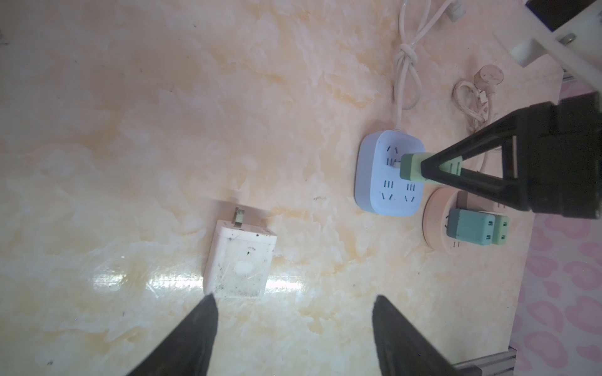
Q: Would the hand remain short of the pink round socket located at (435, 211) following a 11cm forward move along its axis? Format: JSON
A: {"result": true}
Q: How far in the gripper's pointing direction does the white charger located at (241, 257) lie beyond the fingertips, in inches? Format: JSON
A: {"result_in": 3}
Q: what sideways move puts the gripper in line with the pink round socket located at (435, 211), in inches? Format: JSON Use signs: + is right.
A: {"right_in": 9}
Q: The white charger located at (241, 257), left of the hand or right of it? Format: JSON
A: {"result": "left"}
